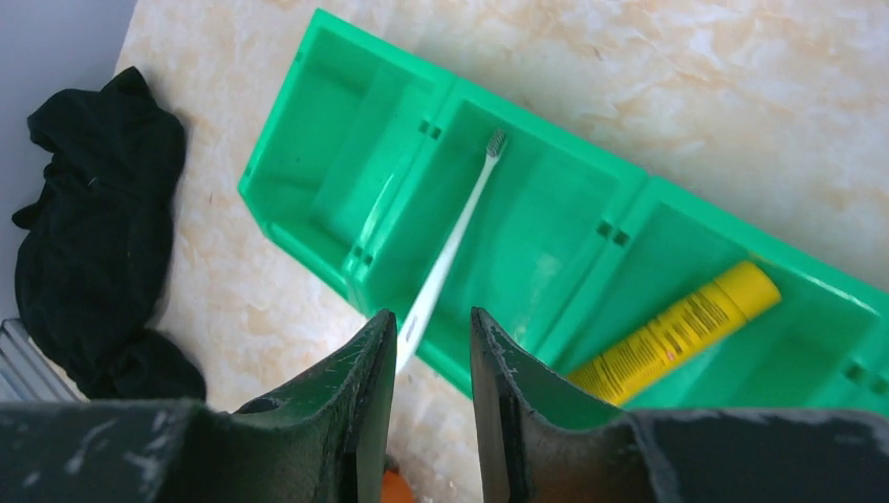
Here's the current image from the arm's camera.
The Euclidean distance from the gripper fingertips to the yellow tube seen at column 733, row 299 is 19.3 centimeters.
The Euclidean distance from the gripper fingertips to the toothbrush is 15.9 centimeters.
